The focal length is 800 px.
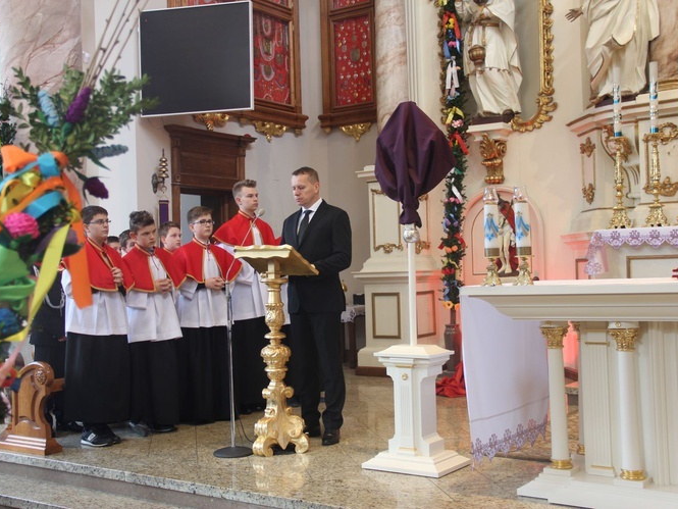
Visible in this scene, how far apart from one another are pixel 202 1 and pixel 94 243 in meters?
5.41

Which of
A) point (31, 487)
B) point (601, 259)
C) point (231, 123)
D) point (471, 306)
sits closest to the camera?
point (471, 306)

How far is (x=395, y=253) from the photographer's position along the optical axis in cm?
861

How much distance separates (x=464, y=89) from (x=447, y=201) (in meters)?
1.27

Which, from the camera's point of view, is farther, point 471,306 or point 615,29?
point 615,29

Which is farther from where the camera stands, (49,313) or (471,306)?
(49,313)

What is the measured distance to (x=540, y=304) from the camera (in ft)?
12.0

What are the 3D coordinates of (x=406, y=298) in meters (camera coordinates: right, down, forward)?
(0.72, 0.47, 8.50)

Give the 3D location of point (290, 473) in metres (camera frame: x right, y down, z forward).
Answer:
(-0.26, 1.18, 4.29)

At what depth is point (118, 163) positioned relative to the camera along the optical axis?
8.46 meters

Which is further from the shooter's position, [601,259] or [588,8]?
[588,8]

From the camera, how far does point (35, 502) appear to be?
4.38 m

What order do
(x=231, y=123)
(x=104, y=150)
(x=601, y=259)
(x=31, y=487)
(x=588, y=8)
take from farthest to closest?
(x=231, y=123)
(x=588, y=8)
(x=601, y=259)
(x=31, y=487)
(x=104, y=150)

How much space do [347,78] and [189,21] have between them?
275 cm

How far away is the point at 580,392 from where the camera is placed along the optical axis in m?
3.80

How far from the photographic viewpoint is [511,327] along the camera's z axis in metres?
4.31

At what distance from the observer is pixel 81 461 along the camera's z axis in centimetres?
475

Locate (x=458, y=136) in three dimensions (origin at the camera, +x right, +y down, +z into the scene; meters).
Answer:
(1.23, -1.22, 8.18)

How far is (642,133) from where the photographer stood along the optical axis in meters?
7.03

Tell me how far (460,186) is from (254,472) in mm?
4581

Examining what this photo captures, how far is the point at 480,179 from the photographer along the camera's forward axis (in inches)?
336

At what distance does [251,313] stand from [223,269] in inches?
16.3

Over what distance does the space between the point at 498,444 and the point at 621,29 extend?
15.1 ft
